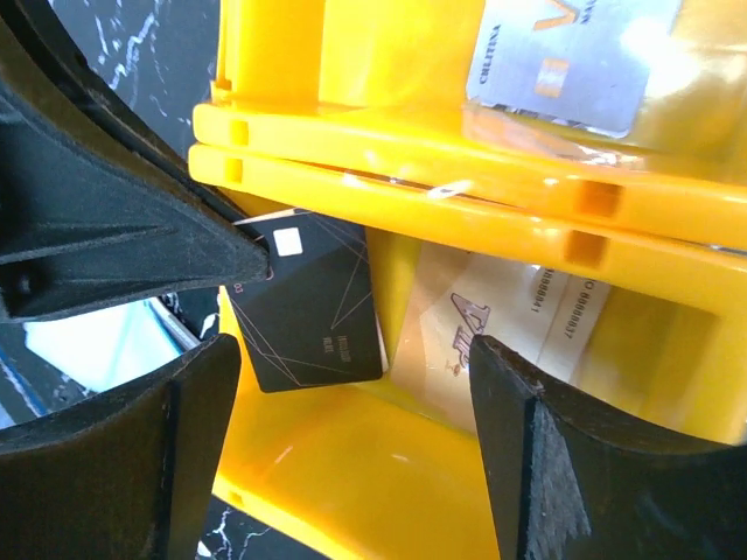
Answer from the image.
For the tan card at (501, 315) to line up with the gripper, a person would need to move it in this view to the left.
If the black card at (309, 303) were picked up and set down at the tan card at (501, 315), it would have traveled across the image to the right.
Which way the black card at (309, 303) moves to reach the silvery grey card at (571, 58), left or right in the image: right.
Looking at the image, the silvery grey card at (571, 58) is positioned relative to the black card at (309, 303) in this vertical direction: up.
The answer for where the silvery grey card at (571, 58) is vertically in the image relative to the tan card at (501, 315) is up.
